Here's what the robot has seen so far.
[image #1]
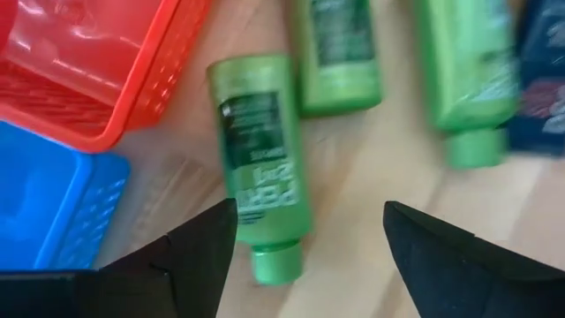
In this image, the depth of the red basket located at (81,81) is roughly 17 centimeters.
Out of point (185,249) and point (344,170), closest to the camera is point (185,249).
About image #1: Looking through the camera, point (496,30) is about 15 centimeters away.
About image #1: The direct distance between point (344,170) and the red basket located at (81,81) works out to 16 centimeters.
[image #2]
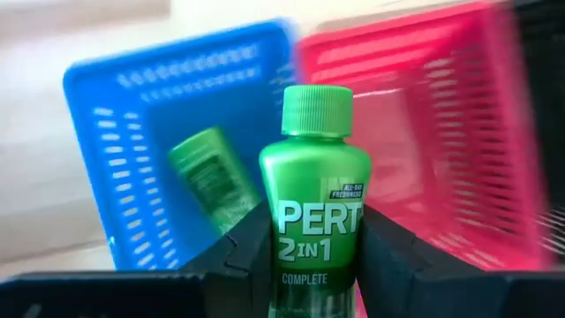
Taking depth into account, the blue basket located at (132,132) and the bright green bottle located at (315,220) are 16 centimeters apart.
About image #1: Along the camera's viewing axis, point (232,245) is 10 centimeters out.
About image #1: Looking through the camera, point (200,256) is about 7 centimeters away.
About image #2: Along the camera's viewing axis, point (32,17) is 20 centimeters out.
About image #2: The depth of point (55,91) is 21 centimeters.
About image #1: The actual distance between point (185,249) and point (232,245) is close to 3 centimeters.
